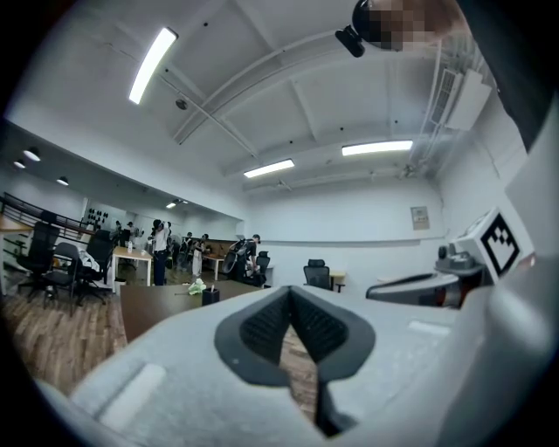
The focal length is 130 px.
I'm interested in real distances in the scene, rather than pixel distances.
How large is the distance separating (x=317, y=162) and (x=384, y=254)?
288.1 centimetres

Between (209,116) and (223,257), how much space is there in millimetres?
4471

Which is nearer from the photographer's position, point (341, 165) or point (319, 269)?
point (319, 269)

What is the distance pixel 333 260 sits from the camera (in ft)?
10.832

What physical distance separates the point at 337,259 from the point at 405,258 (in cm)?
176.0

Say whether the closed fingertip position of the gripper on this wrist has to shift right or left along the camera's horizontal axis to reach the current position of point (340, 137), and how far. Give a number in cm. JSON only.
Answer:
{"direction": "right", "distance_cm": 110.1}

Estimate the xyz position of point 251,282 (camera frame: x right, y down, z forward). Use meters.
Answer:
(-0.789, 1.452, 2.953)

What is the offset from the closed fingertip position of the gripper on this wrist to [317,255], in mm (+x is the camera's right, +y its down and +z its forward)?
(907, 866, 3398)

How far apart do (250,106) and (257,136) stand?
737mm

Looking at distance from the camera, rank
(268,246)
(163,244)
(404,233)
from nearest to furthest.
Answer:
1. (163,244)
2. (404,233)
3. (268,246)

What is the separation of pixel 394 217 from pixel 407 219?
35.6 centimetres

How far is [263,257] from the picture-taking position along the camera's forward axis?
11.439ft

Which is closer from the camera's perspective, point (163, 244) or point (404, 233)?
point (163, 244)

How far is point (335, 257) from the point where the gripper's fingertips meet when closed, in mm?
3564

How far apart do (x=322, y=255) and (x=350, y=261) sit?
2.454 ft

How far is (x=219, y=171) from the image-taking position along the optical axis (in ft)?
12.124

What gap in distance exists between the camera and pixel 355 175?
3.175 meters

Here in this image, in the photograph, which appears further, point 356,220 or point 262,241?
point 262,241

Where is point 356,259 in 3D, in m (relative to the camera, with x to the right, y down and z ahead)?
(1.843, 0.962, 3.048)

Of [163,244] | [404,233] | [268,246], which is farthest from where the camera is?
[268,246]

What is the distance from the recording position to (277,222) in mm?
4165

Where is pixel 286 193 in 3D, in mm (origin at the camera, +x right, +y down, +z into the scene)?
(92, -926, 4212)

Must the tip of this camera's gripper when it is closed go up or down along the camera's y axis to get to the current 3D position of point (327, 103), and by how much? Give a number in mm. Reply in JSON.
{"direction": "up", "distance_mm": 2082}

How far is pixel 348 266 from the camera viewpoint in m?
3.110

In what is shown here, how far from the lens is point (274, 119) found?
2178 millimetres

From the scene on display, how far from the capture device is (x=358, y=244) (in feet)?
10.163

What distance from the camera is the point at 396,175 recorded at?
9.264 feet
